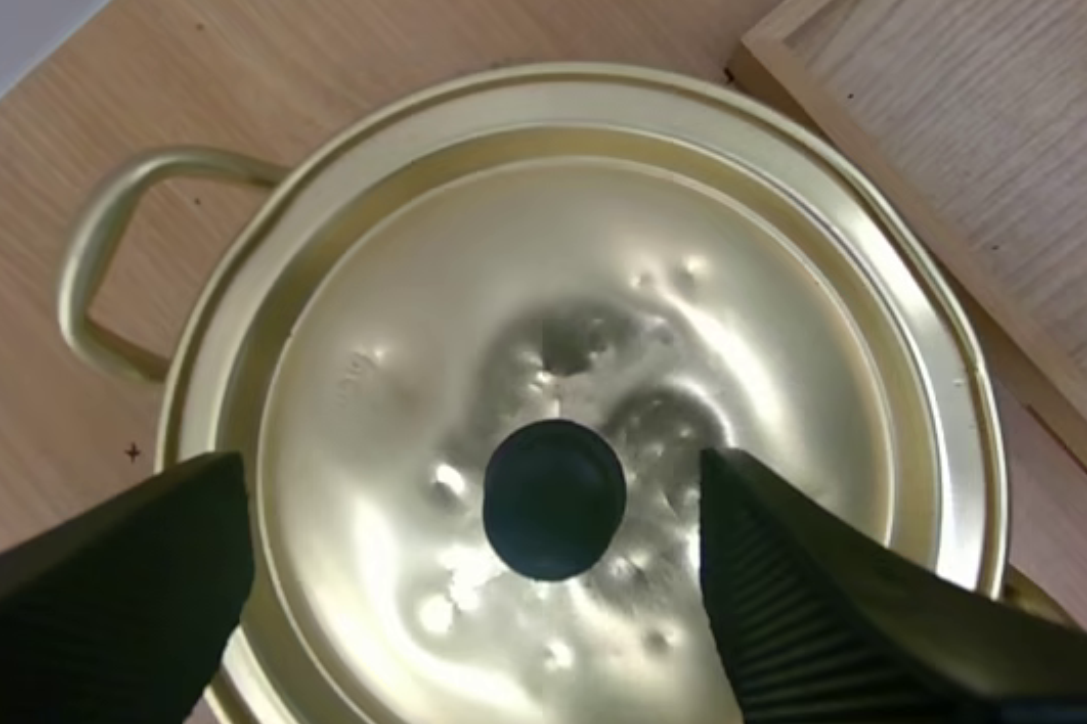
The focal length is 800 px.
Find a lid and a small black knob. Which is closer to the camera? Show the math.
Lid: at (621, 254), depth ≈ 16.4 cm
Small black knob: at (553, 481), depth ≈ 13.3 cm
Comparison: 13.3 < 16.4
Answer: small black knob
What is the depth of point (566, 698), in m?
0.160
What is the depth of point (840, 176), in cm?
15.9
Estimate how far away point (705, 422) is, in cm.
15.8
